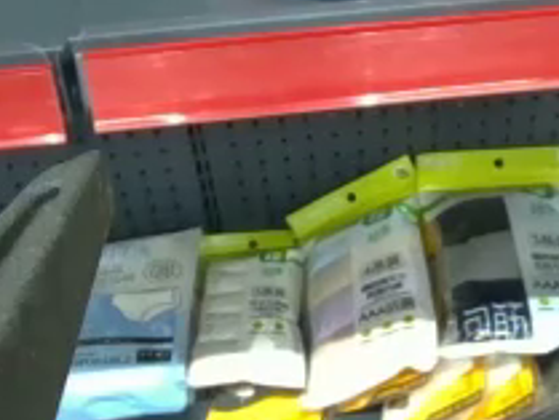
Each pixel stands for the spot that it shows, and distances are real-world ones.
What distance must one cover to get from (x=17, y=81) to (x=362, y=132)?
442 millimetres

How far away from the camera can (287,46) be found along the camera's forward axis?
42.4cm

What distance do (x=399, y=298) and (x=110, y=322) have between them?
0.25 m

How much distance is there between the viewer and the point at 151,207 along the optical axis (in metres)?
0.87

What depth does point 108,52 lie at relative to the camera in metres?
0.43

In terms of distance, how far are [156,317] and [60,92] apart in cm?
38.2

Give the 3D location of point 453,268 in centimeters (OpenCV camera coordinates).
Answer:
(14.5, 5.0, 73.4)

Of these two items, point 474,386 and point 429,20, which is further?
point 474,386

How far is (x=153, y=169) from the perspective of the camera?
2.762ft

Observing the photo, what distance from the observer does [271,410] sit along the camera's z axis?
2.453ft

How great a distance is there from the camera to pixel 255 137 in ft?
2.72

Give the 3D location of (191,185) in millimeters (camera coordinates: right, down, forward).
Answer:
(-83, -22, 855)

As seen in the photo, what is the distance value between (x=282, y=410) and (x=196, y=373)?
78mm

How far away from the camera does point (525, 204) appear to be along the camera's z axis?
0.77m

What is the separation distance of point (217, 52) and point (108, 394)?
1.360 feet

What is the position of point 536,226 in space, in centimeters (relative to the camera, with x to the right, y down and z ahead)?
(22.1, 1.4, 75.1)

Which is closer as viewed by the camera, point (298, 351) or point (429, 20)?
point (429, 20)

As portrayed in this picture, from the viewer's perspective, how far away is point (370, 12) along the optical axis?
42.3 centimetres

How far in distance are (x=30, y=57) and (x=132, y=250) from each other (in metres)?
0.43

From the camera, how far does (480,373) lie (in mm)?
687
